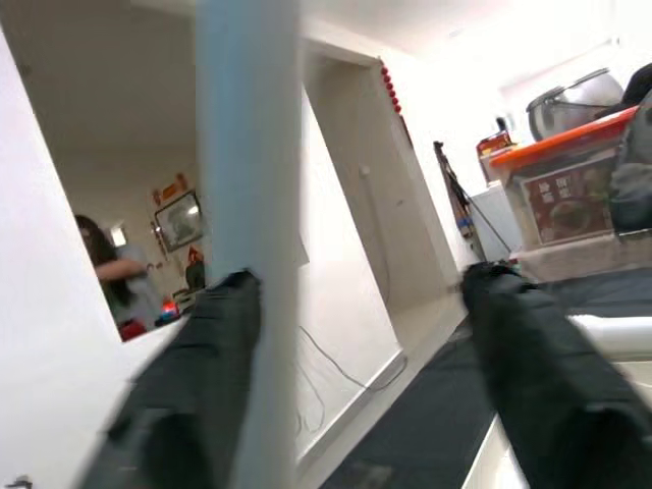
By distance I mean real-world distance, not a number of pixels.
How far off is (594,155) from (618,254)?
9.60 inches

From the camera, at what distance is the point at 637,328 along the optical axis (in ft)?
1.319

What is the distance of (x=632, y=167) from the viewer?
0.961 m

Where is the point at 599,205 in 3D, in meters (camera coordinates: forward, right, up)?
(1.018, 0.666, 0.088)

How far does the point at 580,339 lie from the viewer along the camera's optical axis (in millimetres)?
69

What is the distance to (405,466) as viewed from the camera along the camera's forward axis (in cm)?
44.0

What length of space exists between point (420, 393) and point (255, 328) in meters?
0.547

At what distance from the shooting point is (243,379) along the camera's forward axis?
0.078m

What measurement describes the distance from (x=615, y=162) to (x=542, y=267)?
30.0 cm

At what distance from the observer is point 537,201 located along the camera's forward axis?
1.100m

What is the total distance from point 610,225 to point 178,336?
46.37 inches

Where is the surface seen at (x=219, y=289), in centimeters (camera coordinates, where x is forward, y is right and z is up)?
(9.0, -2.4, -1.1)

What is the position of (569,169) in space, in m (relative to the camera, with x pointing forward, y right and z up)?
(1.041, 0.607, 0.180)

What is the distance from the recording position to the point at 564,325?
0.072 metres

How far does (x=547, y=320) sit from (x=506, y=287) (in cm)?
1.2

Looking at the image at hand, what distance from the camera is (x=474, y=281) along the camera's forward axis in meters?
0.091

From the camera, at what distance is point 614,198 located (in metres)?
0.980

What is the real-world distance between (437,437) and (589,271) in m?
0.776
